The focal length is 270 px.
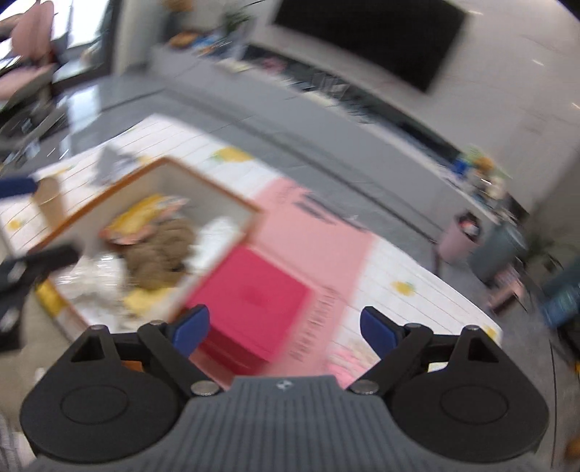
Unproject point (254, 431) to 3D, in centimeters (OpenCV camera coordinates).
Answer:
(-0.6, 3.7, 4.5)

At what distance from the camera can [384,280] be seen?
22.53 inches

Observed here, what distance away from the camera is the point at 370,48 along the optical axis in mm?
1297

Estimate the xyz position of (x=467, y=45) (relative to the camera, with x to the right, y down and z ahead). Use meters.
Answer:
(1.110, -1.217, 1.038)

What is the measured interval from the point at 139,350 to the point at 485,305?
180.6cm

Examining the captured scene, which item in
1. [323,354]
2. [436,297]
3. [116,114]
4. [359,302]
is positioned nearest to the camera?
[323,354]

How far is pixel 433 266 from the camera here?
4.447 feet

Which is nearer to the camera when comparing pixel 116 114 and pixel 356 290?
pixel 356 290

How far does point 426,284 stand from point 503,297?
3.704 ft

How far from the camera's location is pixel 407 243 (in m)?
1.40

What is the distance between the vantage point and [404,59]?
4.101 ft

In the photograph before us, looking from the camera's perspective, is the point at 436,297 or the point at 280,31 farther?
the point at 280,31

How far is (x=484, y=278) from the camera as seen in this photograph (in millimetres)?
1457

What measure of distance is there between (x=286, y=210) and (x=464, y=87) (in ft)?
5.17

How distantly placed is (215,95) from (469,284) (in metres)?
2.19

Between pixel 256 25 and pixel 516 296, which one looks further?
pixel 256 25

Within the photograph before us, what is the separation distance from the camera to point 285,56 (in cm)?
163.1

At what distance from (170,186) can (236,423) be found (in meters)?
0.48

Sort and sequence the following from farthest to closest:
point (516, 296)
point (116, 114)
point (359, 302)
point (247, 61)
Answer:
point (247, 61)
point (116, 114)
point (516, 296)
point (359, 302)

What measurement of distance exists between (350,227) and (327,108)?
3.951 feet

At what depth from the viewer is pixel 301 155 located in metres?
1.61

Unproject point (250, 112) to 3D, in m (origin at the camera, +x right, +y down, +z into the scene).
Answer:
(-0.258, -0.935, 1.774)

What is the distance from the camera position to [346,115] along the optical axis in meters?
1.55
